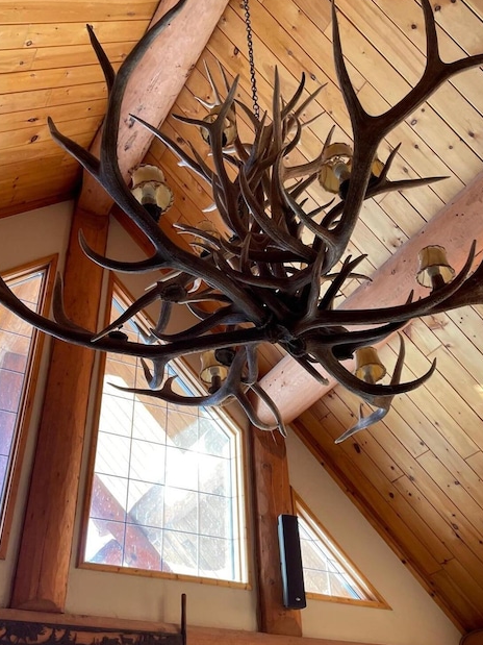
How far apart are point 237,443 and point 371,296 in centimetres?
154

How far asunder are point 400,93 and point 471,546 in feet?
9.25

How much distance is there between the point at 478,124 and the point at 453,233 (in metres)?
0.51

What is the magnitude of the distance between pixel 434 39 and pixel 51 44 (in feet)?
7.41

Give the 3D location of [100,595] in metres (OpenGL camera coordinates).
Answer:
(-0.71, -1.37, -3.29)

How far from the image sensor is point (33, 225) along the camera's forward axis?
4.23 metres

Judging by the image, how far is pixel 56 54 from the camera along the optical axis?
126 inches

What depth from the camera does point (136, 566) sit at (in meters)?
3.53

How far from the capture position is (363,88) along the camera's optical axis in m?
3.25

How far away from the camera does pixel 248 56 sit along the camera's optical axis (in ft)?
11.6

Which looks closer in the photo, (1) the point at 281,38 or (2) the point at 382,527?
(1) the point at 281,38

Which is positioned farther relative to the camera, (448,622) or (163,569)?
(448,622)

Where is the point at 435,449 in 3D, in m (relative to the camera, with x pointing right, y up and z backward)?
(1.21, -0.79, -4.01)

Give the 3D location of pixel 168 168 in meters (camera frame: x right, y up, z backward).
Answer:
(-0.49, 1.04, -4.42)

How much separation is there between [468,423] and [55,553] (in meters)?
2.37

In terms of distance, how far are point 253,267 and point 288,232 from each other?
17.0 inches

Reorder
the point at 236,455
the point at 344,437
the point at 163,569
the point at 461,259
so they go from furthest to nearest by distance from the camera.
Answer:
the point at 236,455 > the point at 163,569 > the point at 461,259 > the point at 344,437

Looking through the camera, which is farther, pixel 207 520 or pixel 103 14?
pixel 207 520

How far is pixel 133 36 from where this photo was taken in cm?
341

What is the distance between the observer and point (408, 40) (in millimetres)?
2962

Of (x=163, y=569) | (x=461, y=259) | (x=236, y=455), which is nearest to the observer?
(x=461, y=259)

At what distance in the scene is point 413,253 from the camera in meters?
3.19

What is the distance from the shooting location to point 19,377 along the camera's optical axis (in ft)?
12.2
